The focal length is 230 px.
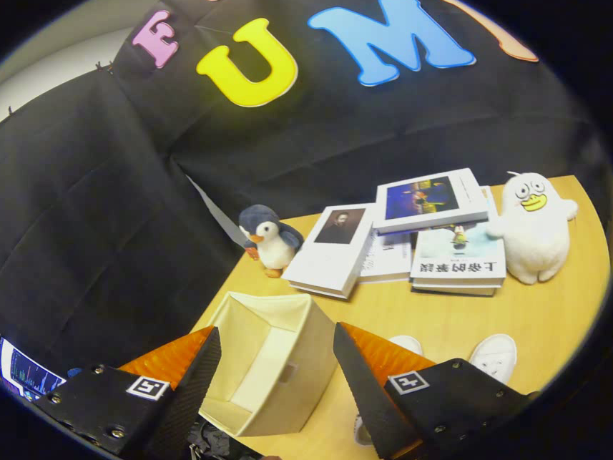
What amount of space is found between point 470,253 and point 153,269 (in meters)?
1.169

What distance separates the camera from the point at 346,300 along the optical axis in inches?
19.77

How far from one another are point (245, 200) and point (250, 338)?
0.756m

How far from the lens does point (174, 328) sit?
942 millimetres

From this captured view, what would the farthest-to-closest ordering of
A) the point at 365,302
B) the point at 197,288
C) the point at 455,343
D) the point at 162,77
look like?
the point at 197,288 → the point at 162,77 → the point at 365,302 → the point at 455,343

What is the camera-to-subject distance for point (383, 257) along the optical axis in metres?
0.504

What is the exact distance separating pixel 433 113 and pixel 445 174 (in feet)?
0.648

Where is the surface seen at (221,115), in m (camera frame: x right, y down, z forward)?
(-0.299, -0.492, 0.734)

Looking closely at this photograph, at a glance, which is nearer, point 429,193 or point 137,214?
point 429,193

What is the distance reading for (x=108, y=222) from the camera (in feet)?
2.491

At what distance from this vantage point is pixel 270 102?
64.4 centimetres

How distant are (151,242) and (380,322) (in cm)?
102.7

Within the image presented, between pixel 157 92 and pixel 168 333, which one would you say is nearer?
pixel 157 92

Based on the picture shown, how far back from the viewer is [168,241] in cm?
101.2

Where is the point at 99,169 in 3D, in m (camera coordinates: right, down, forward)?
(-0.914, -0.329, 0.720)

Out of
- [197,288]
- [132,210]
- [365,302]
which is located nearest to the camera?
[365,302]

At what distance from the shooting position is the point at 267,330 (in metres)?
0.485

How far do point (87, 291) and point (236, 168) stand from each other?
90.1 centimetres

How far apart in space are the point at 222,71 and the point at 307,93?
313 mm

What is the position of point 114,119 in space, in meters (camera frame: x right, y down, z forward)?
(-0.913, -0.649, 0.742)

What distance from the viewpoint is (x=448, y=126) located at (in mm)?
495

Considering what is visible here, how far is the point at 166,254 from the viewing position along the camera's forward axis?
3.258 feet
